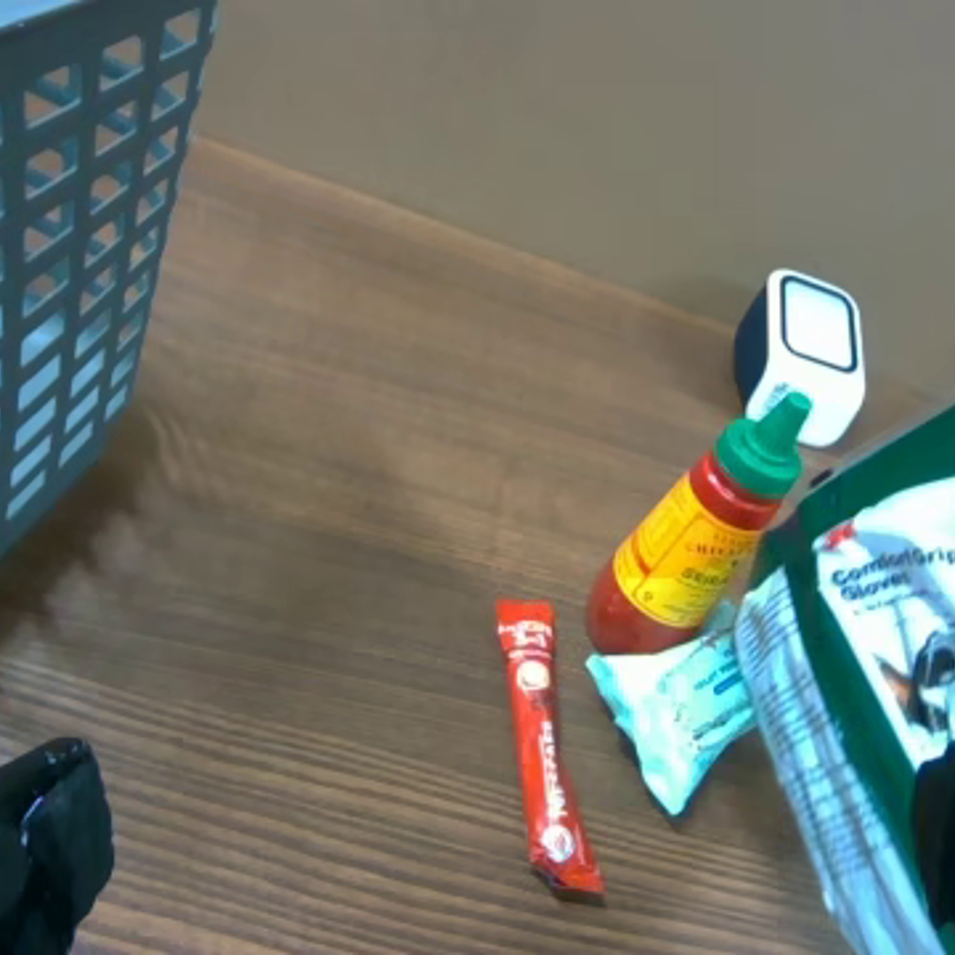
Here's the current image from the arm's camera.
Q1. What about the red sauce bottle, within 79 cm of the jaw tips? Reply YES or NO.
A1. YES.

